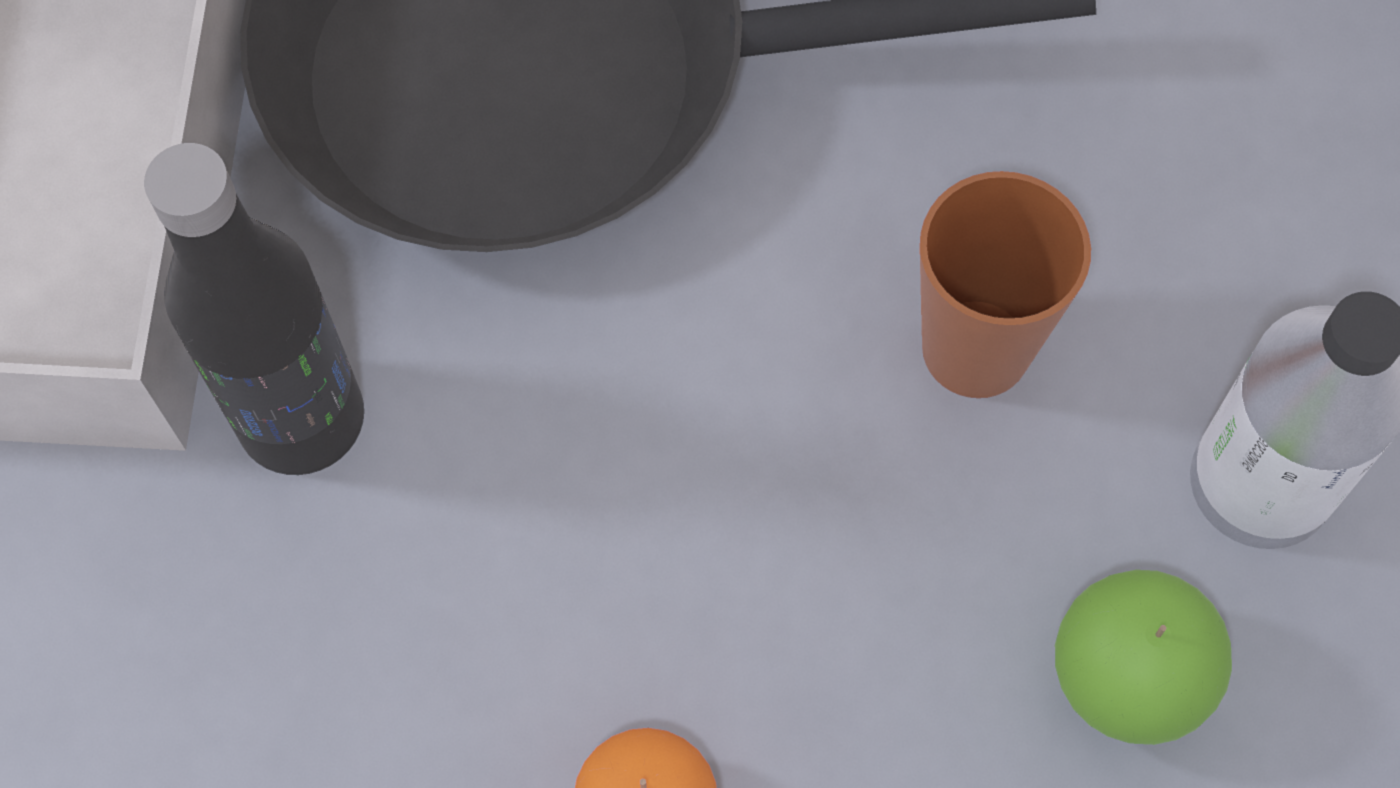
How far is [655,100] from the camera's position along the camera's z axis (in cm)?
104.0

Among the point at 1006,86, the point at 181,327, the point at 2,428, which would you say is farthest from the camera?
the point at 1006,86

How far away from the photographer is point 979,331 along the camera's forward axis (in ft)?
2.934

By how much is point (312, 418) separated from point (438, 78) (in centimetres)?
21.2

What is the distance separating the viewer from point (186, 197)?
2.513 ft

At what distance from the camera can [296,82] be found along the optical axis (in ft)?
3.391

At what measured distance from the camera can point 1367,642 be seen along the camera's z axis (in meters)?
0.938

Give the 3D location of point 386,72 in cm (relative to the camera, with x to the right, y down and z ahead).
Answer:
(-15.5, -15.9, 104.7)

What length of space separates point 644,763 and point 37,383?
1.012ft

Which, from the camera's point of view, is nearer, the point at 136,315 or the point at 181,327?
the point at 181,327

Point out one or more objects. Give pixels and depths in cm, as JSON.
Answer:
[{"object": "cup", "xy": [997, 273], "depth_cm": 97.4}]

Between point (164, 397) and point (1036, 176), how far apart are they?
1.395 ft

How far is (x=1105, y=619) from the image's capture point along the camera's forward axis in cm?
87.8

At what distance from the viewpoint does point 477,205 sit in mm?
1019

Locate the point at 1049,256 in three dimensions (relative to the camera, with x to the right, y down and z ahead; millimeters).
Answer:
(155, -61, 935)

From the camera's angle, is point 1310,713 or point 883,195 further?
point 883,195

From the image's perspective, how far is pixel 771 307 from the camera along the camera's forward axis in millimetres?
1002

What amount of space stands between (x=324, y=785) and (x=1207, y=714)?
378 millimetres
